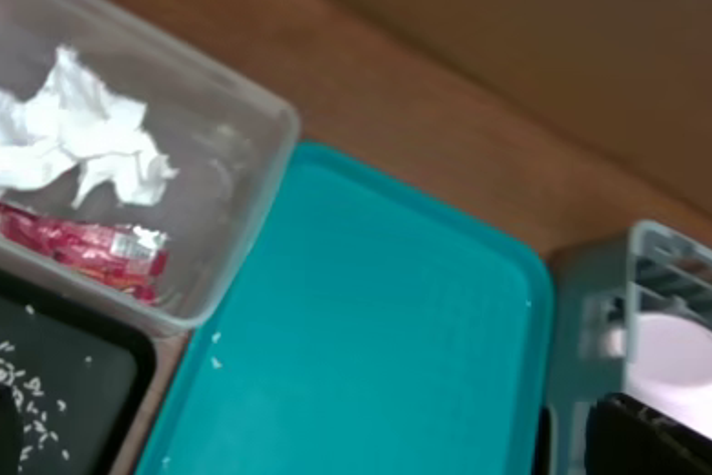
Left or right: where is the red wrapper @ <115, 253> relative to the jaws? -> Left.
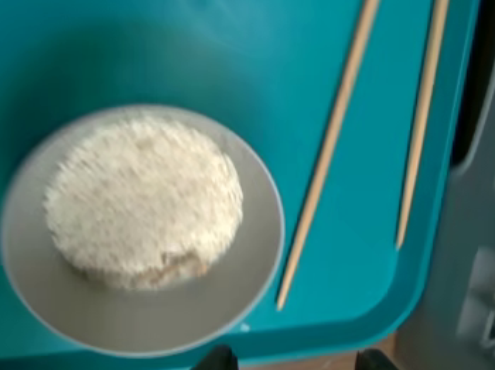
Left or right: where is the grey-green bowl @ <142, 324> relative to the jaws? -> Left.
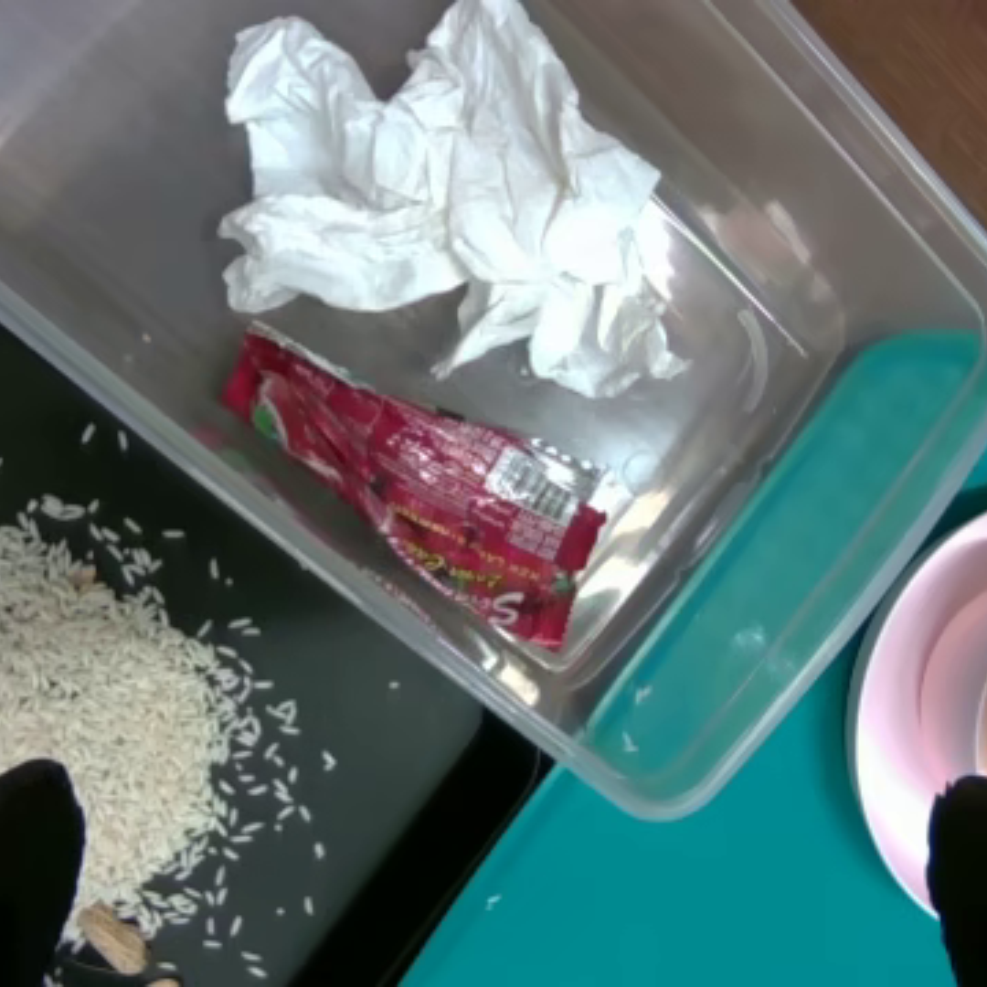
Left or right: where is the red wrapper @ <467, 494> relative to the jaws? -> Left.
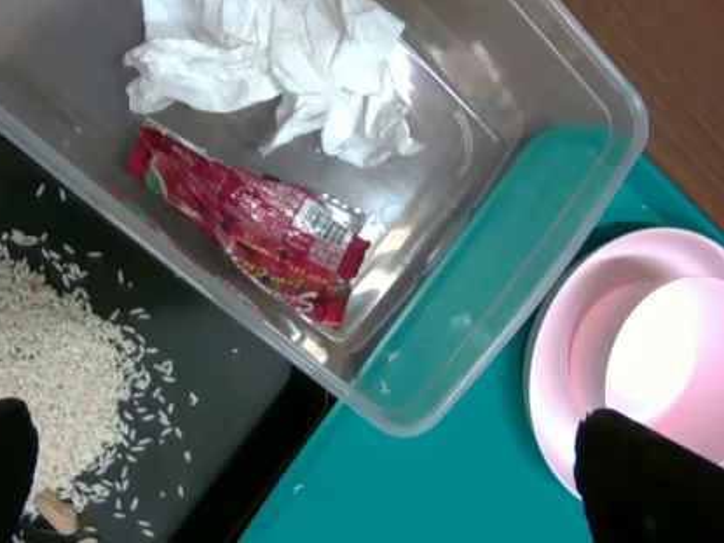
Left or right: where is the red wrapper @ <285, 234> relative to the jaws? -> Left.
